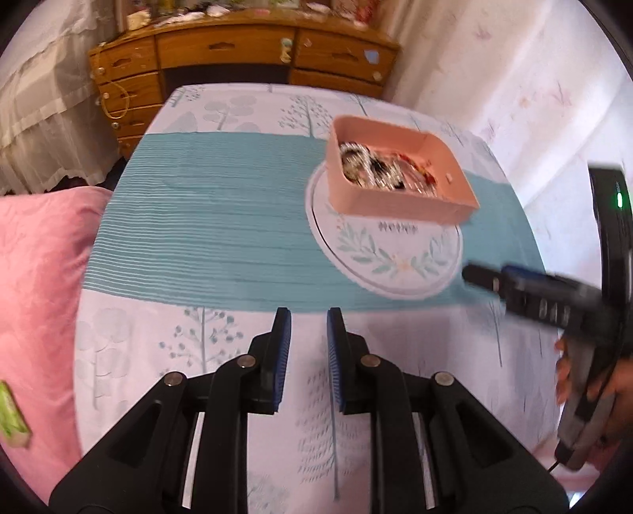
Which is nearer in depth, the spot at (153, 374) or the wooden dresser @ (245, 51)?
spot at (153, 374)
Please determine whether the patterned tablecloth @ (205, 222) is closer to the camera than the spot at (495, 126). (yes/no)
Yes.
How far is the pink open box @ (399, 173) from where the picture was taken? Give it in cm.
25.8
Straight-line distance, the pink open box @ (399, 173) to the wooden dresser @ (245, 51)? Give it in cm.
73.5
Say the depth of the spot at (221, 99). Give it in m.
0.330
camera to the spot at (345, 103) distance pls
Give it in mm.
377
